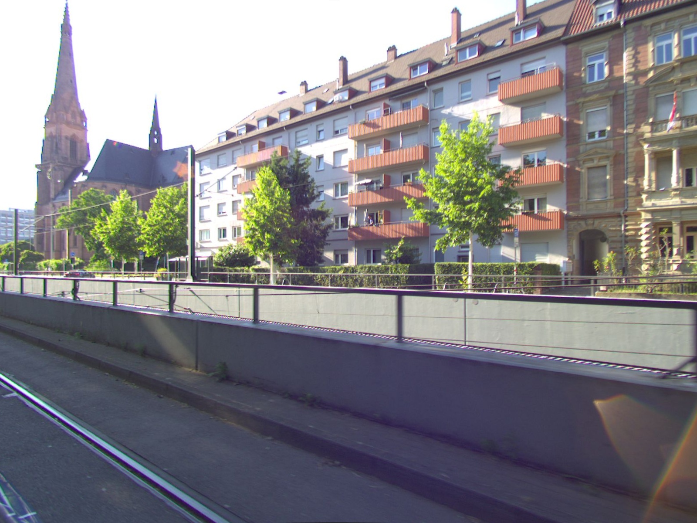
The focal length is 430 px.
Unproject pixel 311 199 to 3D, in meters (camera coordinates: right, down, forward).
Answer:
(-3.13, -5.01, 36.00)

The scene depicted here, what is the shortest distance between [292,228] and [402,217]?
8.96m

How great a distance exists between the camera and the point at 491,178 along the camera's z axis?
22571mm

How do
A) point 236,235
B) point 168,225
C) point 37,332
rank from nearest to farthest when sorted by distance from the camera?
point 37,332
point 168,225
point 236,235

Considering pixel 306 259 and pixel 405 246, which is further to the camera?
pixel 306 259

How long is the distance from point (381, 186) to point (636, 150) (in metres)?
17.7

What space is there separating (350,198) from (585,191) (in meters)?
17.7

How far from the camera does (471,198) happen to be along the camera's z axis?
19.7 m

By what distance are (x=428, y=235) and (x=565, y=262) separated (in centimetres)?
1027

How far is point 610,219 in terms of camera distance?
25.9 meters

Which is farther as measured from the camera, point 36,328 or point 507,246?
point 507,246

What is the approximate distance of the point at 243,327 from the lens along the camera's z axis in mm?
17722

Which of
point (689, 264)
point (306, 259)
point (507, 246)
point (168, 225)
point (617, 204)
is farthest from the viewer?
point (168, 225)

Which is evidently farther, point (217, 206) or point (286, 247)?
point (217, 206)

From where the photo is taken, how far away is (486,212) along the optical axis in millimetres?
19696

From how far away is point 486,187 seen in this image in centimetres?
1979

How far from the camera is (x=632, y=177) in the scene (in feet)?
82.3

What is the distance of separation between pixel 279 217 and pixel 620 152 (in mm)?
21773

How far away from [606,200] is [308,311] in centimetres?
2044

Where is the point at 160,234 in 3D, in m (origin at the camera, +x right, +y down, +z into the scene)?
(-17.59, -2.45, 40.17)

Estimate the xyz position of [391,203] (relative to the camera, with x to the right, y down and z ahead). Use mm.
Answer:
(3538, -4607, 35641)

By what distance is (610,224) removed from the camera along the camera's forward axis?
25.9 metres

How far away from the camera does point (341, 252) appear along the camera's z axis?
3935 centimetres
